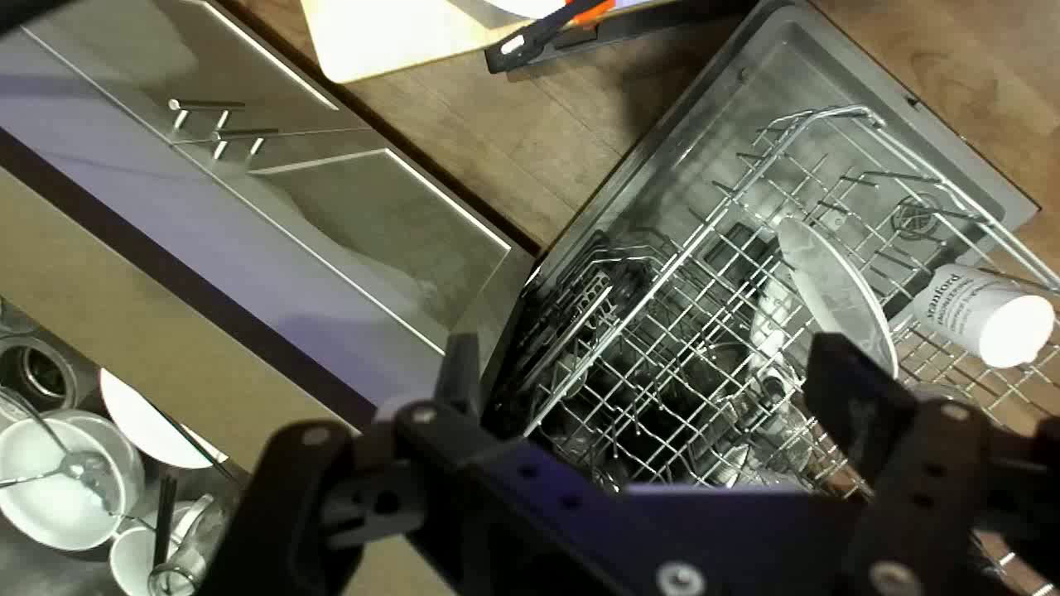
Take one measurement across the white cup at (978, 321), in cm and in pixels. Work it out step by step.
Physical span ≈ 7.8 cm
Edges: (962, 349), (1003, 281)
Span in the image = √((1003 − 962)² + (349 − 281)²) = 79 px
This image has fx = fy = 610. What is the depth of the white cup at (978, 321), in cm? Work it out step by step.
Distance from the camera = focal length × physical span / span in the image = 610 × 7.8 / 79 = 60.2 cm
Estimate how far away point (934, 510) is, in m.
0.084
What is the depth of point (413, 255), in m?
0.881
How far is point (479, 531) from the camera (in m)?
0.096
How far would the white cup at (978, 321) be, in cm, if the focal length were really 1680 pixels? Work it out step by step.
Distance from the camera = focal length × physical span / span in the image = 1680 × 7.8 / 79 = 165.9 cm
